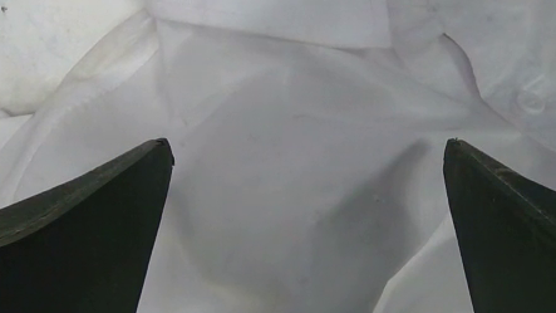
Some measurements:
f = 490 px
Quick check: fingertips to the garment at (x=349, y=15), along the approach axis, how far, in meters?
0.061
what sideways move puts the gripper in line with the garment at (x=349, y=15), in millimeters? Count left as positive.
-15
